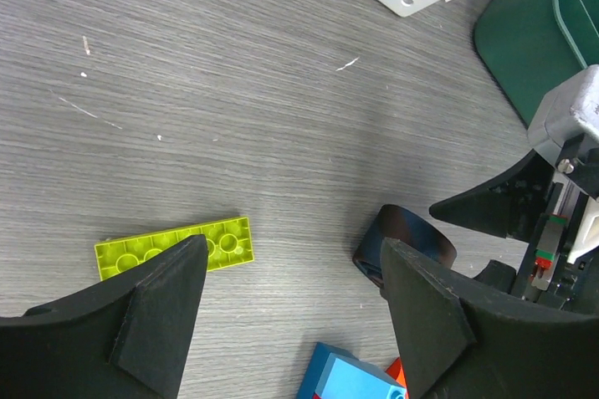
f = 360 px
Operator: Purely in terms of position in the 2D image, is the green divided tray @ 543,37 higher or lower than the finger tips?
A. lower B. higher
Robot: B. higher
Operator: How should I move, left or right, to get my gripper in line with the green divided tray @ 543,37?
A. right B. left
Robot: A. right
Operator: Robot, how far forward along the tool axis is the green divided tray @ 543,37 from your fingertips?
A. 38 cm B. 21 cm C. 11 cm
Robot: B. 21 cm
